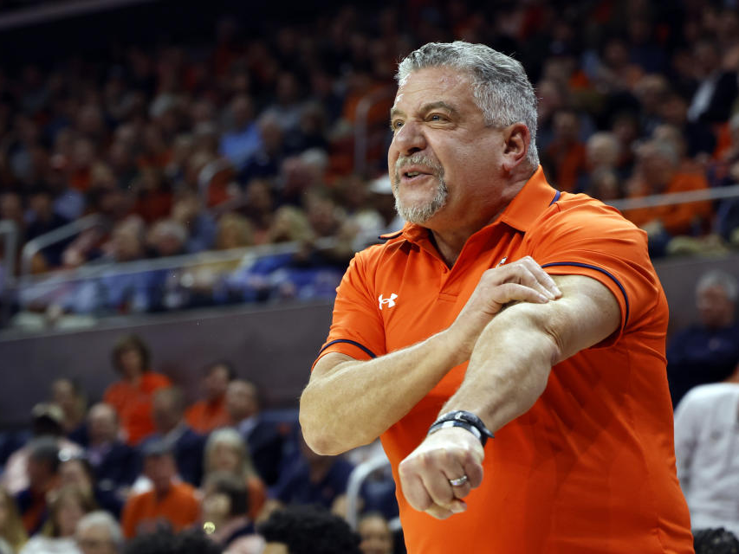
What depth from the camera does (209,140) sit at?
24100 mm

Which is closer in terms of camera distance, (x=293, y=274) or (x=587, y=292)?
(x=587, y=292)

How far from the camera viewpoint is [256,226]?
765 inches

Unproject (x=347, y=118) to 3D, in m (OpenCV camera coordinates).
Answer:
(-0.23, -1.69, 22.66)

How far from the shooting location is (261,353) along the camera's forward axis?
17.5 m

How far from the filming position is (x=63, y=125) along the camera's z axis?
29.1 metres

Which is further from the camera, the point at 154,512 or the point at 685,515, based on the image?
the point at 154,512

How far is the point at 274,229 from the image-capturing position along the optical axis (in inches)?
705

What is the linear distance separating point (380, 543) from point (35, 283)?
32.9ft

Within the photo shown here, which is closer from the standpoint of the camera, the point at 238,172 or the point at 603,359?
the point at 603,359

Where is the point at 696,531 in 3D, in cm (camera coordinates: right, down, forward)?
(106, 83, 688)

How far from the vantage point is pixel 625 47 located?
794 inches

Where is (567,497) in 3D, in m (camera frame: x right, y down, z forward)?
(0.37, 0.42, 4.01)

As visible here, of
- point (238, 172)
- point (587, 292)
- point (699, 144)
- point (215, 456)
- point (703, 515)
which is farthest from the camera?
point (238, 172)

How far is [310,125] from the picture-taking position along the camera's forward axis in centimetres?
2188

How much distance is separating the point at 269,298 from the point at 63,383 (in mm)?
1988

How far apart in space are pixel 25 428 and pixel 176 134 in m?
7.13

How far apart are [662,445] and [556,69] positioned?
14.9 m

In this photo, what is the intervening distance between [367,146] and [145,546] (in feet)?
41.8

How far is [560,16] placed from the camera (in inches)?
898

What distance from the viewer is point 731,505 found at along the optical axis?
10.2 m

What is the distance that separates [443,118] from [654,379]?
0.78m

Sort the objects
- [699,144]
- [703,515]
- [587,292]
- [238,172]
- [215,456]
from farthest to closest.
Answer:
1. [238,172]
2. [699,144]
3. [215,456]
4. [703,515]
5. [587,292]
